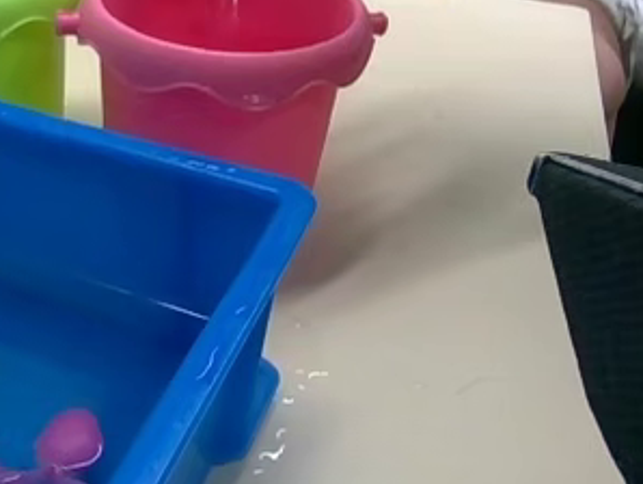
The estimated depth of pixel (307, 20) from the camera is 35.8 centimeters.
Seen from the camera, pixel (583, 243) lies at a depth of 9.2 centimeters.
The z-distance from the camera to pixel (553, 186) is 9.9 centimeters.
The 3D distance between pixel (193, 273) and pixel (590, 55) comes to 39.1 centimeters.
Comparing pixel (193, 273) with pixel (616, 199), the object at greater depth is pixel (193, 273).
